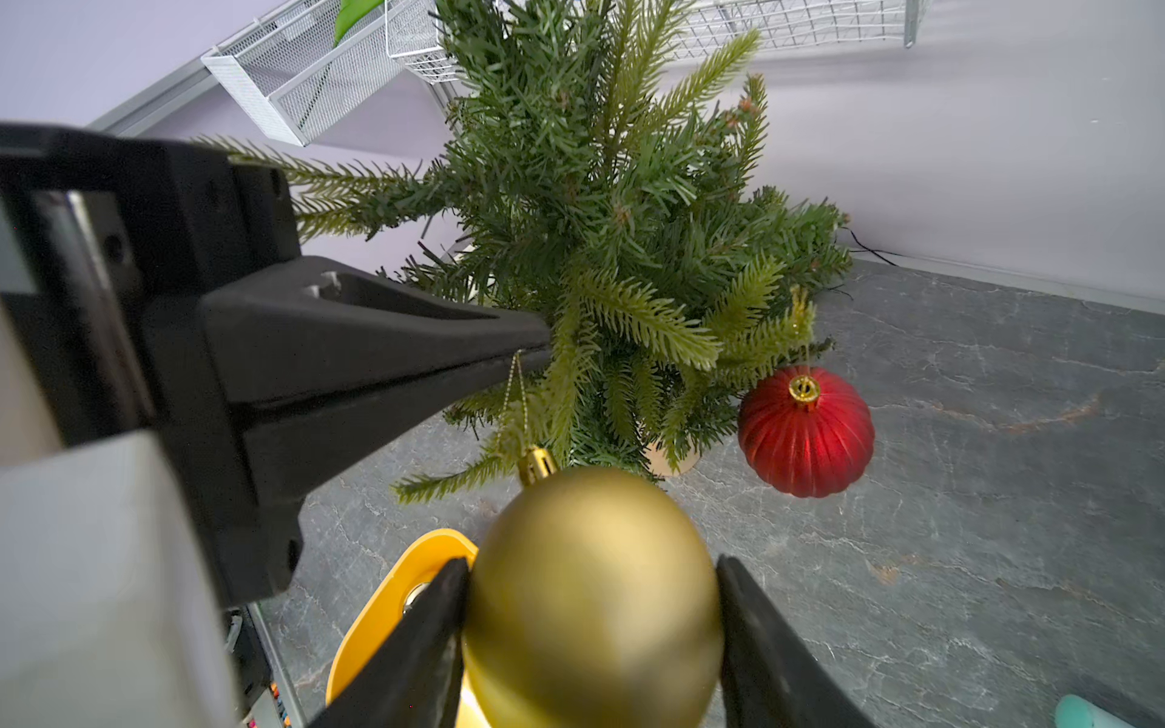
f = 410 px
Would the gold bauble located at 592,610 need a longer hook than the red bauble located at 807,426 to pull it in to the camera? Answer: No.
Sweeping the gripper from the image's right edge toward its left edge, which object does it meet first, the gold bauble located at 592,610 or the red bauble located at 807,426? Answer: The red bauble.
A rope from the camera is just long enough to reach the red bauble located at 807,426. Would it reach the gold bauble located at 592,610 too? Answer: Yes.
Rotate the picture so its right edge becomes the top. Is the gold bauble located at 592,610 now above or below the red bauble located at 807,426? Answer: Below.
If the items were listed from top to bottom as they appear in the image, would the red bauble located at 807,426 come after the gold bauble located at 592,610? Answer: No.
